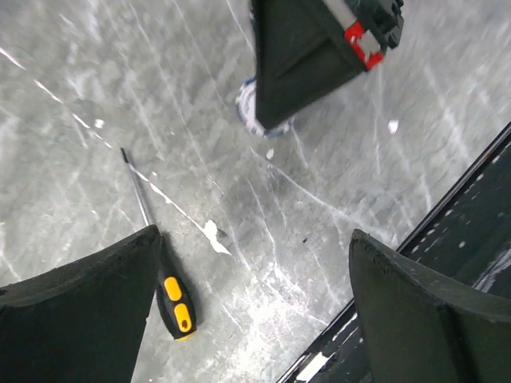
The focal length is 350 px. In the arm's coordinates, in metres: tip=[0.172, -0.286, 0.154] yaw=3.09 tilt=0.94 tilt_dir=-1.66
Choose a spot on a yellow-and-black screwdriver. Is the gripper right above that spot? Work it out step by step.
Yellow-and-black screwdriver: at (175, 303)
Where the gripper would land: (252, 222)
Offset right in the picture: about -0.058 m
Offset up in the picture: about -0.062 m
Picture right, in the arm's axes = (cos(yaw), sin(yaw)) = (cos(3.09), sin(3.09)) = (-0.999, 0.052)
Picture up, in the arm's axes = (-sin(yaw), cos(yaw)) = (-0.052, -0.999)
Move = offset right * picture right + offset up * picture up = -0.058 * (-0.999, 0.052) + (-0.062) * (-0.052, -0.999) = (0.061, 0.059) m
Goal = tip + move = (0.172, -0.286) + (0.061, 0.059) = (0.233, -0.227) m
Length of the move = sqrt(0.061^2 + 0.059^2) = 0.085 m
Lined up (within 0.02 m)? 0.085 >= 0.02, so no
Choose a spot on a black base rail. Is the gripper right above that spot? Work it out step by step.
Black base rail: at (490, 199)
Where the gripper would land: (252, 222)
Offset right in the picture: about 0.204 m
Offset up in the picture: about 0.022 m
Picture right, in the arm's axes = (cos(yaw), sin(yaw)) = (cos(3.09), sin(3.09)) = (-0.999, 0.052)
Picture up, in the arm's axes = (-sin(yaw), cos(yaw)) = (-0.052, -0.999)
Move = offset right * picture right + offset up * picture up = 0.204 * (-0.999, 0.052) + 0.022 * (-0.052, -0.999) = (-0.205, -0.011) m
Goal = tip + move = (0.172, -0.286) + (-0.205, -0.011) = (-0.033, -0.297) m
Length of the move = sqrt((-0.205)^2 + (-0.011)^2) = 0.205 m
Lined up (within 0.02 m)? 0.205 >= 0.02, so no
